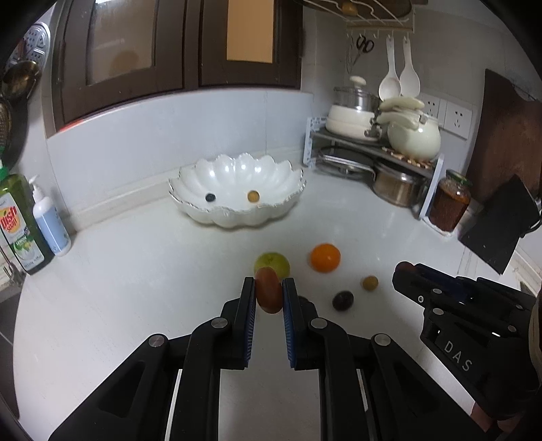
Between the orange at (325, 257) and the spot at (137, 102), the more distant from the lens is the spot at (137, 102).
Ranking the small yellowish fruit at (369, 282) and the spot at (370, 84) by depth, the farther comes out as the spot at (370, 84).
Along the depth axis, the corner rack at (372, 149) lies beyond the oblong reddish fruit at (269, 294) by 13.6 inches.
